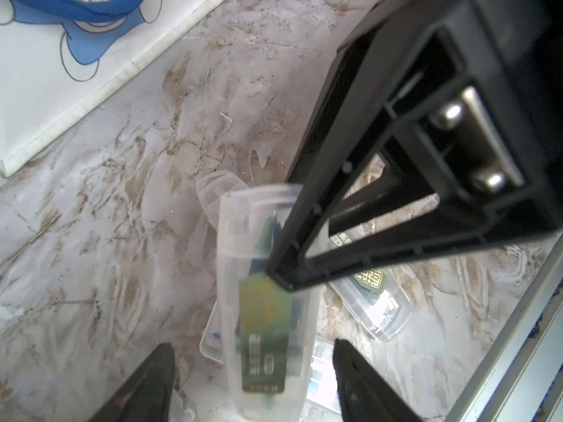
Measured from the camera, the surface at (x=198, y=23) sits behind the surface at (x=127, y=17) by 2.7 inches.
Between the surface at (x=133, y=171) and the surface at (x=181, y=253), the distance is 3.6 inches.
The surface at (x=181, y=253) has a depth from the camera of 7.8 inches.
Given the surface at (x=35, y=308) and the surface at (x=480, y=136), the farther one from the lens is the surface at (x=35, y=308).
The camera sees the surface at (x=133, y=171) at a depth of 8.5 inches.
